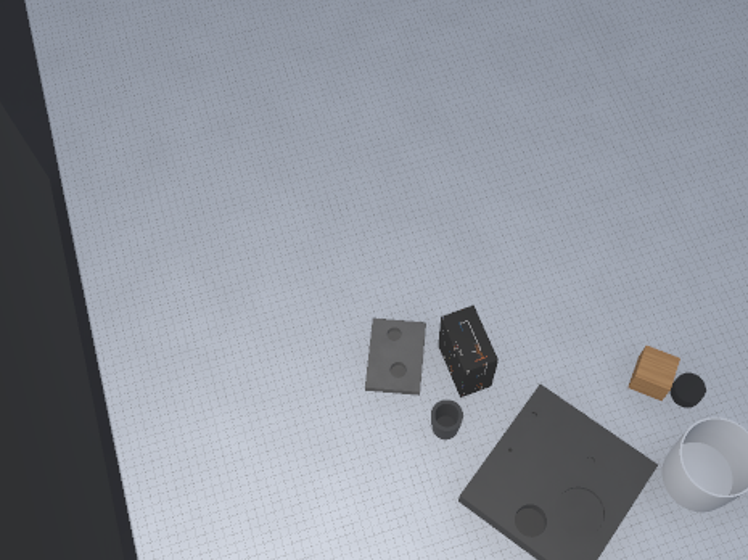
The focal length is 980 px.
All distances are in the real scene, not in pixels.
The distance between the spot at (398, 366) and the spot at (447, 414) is 3 in.
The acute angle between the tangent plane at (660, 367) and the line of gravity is 90 degrees.
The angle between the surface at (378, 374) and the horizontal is 0 degrees.
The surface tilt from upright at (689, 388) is 90 degrees.
